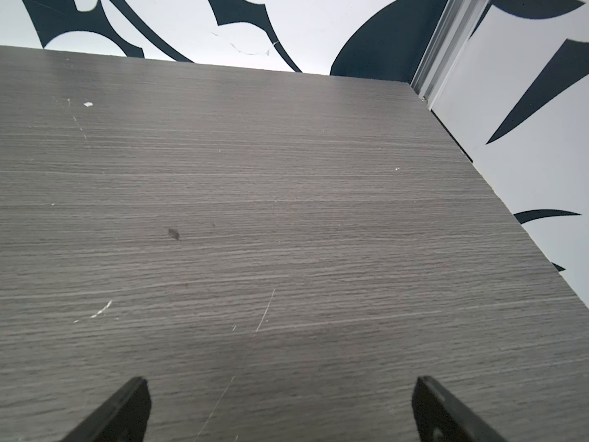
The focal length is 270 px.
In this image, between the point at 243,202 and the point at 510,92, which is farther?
the point at 510,92

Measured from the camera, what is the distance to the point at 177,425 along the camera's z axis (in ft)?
0.404

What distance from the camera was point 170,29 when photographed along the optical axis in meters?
0.357

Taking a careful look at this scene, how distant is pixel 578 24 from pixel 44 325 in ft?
1.622

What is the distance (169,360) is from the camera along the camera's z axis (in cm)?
13.9

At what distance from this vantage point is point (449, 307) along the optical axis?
0.621ft

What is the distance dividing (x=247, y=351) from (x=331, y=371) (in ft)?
0.156

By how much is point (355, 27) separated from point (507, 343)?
15.50 inches

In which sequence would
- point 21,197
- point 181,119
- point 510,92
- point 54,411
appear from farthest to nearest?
point 510,92 → point 181,119 → point 21,197 → point 54,411

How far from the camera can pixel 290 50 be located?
1.305 ft

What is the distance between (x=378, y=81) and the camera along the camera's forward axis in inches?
16.73

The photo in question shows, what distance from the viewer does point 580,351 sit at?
185 millimetres

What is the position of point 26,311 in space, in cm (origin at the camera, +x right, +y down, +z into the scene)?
(-14.6, 4.6, 14.3)

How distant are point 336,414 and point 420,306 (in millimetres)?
88

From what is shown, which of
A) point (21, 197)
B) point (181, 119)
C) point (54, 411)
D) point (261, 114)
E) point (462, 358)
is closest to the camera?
point (54, 411)

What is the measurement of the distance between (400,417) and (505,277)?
0.463 ft

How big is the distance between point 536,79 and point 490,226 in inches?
7.66

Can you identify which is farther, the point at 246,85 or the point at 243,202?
the point at 246,85

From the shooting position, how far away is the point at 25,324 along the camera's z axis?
139mm

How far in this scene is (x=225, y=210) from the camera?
210 millimetres

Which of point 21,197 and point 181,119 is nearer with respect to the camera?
point 21,197

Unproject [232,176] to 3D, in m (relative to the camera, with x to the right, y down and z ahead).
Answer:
(-0.054, -0.035, 0.235)

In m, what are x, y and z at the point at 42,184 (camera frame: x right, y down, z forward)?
(-0.188, -0.026, 0.199)
